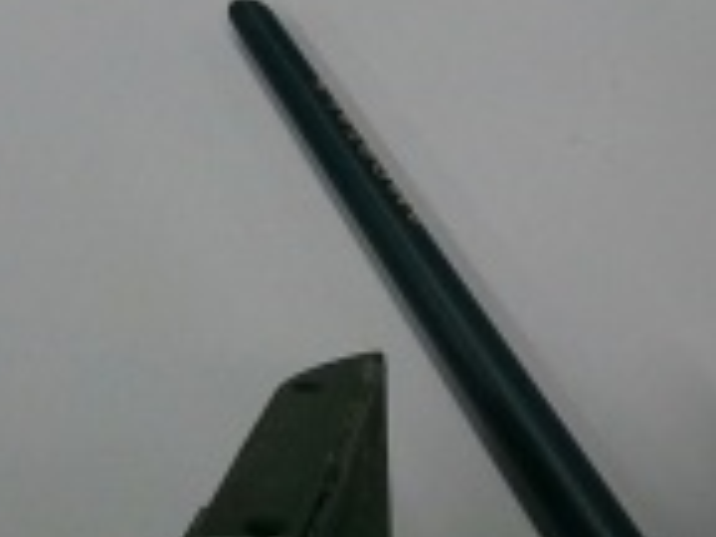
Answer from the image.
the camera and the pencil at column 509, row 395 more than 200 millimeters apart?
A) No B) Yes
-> A
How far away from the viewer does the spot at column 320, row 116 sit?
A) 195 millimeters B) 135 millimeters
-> B
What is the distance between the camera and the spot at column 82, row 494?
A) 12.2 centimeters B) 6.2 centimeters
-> A
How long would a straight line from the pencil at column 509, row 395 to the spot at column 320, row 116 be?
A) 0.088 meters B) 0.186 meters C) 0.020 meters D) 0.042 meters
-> D
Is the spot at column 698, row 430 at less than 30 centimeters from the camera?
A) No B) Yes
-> B
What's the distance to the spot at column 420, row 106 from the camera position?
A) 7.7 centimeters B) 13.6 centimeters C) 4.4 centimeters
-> B
